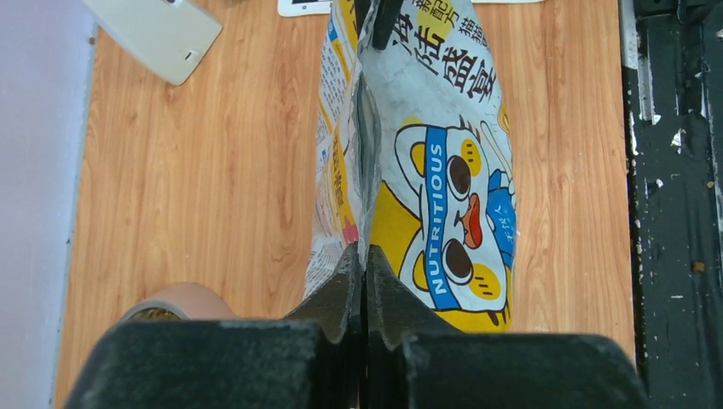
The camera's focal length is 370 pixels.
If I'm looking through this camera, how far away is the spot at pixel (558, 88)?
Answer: roughly 37.8 cm
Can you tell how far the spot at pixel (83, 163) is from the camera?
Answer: roughly 54.4 cm
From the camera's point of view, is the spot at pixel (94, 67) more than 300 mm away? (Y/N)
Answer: Y
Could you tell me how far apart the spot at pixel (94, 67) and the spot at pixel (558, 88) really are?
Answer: roughly 65.3 cm
